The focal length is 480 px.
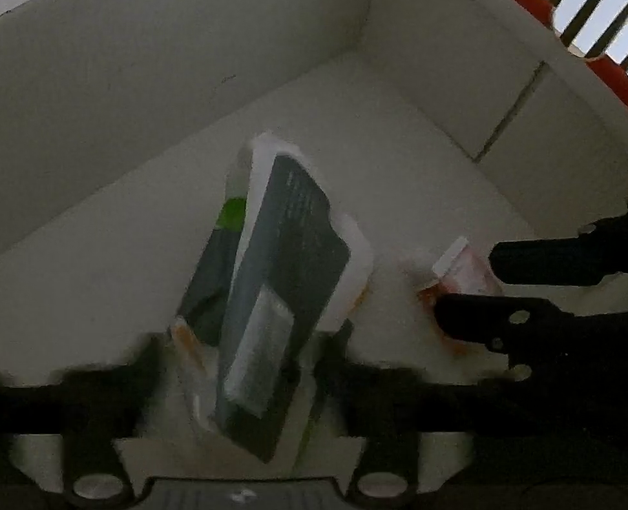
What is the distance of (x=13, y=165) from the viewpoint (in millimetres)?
156

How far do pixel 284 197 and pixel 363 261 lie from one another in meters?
0.060

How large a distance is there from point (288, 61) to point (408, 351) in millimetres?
156

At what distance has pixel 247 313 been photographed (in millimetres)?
127

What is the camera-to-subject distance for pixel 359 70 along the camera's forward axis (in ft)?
0.891

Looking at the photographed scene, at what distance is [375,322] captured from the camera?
0.701ft

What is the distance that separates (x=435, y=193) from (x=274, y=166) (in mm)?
125

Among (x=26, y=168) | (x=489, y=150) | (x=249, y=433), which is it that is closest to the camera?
(x=249, y=433)

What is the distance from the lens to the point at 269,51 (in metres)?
0.220

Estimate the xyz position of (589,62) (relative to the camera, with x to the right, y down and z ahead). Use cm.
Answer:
(12.0, -7.7, 16.9)

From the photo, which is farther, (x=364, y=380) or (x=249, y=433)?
(x=249, y=433)

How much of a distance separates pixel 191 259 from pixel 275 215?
0.250ft

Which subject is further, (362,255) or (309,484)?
(362,255)

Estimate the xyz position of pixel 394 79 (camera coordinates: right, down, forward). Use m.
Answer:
(0.050, -0.102, 0.270)

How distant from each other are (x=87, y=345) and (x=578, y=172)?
0.236 meters

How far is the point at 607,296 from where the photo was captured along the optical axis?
21.1cm

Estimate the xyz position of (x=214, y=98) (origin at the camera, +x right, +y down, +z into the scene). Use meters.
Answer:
(-0.047, -0.075, 0.220)

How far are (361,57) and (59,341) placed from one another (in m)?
0.228

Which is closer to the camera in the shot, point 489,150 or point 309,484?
point 309,484

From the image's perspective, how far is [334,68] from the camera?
268 mm

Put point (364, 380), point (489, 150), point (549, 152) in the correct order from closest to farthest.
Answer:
point (364, 380)
point (549, 152)
point (489, 150)

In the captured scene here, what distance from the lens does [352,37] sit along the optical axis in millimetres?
261

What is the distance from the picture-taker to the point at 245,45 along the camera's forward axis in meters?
0.204
